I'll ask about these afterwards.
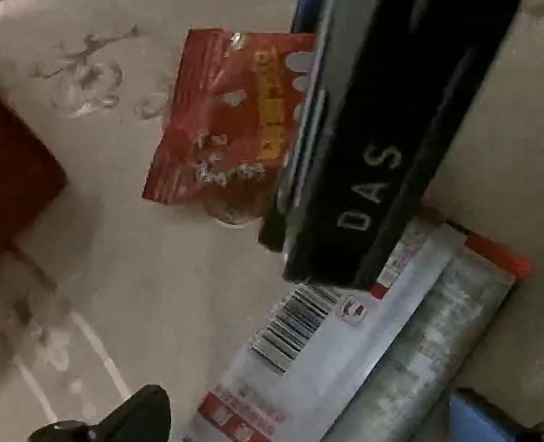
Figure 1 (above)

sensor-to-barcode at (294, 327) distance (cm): 15.4
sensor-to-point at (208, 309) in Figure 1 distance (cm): 17.2
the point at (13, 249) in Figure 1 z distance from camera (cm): 20.1
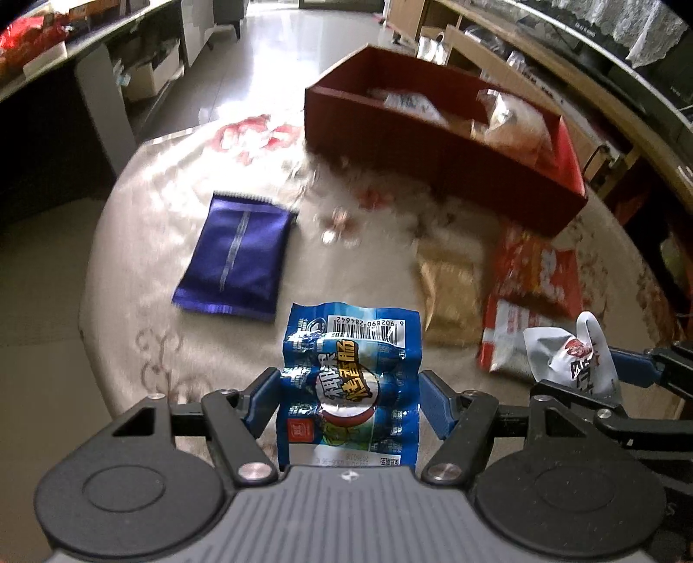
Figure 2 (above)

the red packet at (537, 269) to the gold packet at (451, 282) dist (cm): 8.6
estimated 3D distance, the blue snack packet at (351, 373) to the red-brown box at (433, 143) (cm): 20.8
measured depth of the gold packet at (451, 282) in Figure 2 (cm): 22.4
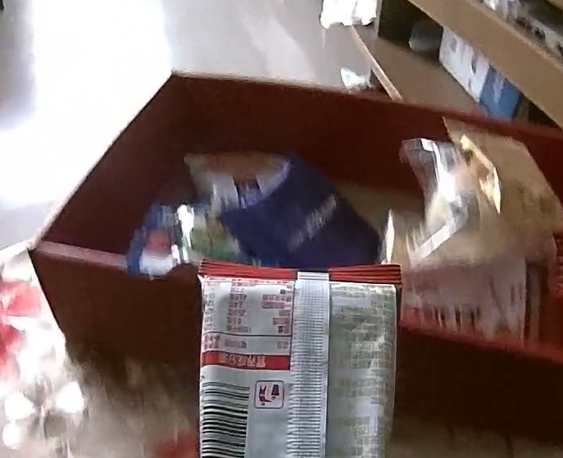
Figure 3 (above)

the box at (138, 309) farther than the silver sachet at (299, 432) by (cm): 13.1
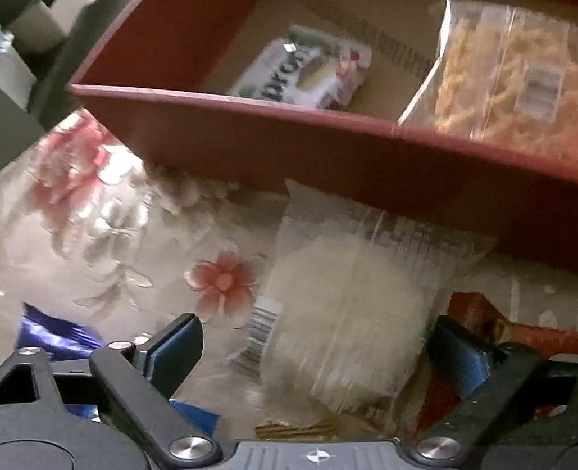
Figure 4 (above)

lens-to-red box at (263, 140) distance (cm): 14.4
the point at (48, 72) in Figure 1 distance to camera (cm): 24.0
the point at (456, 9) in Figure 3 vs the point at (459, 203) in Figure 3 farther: point at (456, 9) in Figure 3
